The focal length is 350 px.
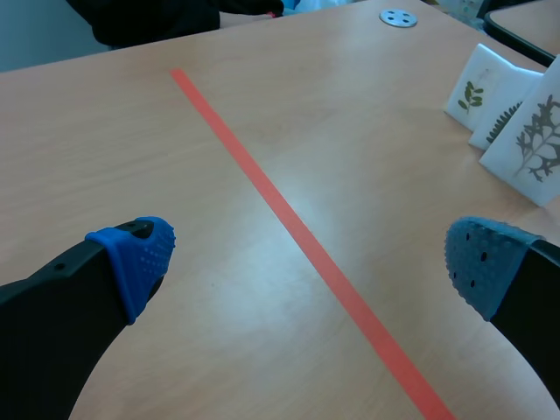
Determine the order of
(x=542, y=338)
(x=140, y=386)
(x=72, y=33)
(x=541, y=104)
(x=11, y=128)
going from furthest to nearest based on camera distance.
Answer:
(x=72, y=33) > (x=11, y=128) > (x=541, y=104) > (x=140, y=386) > (x=542, y=338)

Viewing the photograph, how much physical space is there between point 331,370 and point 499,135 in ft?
1.102

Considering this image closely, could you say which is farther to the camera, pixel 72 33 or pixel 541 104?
pixel 72 33

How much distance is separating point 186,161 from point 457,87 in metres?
0.366

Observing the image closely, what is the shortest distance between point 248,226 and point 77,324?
26.5 cm

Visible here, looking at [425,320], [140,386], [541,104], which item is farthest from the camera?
[541,104]

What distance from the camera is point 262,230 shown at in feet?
1.106

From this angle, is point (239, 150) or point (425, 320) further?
point (239, 150)

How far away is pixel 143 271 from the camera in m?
0.095

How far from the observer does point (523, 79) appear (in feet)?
1.241

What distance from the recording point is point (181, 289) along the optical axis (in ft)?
0.974

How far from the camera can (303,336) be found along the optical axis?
28.1cm

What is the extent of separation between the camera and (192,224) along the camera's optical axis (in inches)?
13.21

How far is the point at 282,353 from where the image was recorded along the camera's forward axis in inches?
10.72

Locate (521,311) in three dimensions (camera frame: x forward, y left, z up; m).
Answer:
(0.085, -0.059, -0.024)

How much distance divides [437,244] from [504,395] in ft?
0.446

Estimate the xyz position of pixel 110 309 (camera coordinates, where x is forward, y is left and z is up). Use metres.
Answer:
(0.086, 0.043, -0.023)

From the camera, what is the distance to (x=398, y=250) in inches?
13.14

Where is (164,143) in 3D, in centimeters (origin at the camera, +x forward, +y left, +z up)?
(39.5, 13.7, 8.4)

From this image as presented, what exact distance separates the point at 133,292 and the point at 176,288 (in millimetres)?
215

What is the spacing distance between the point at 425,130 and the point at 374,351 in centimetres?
29.2

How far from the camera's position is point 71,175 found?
36.0 cm

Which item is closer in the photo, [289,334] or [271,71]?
[289,334]
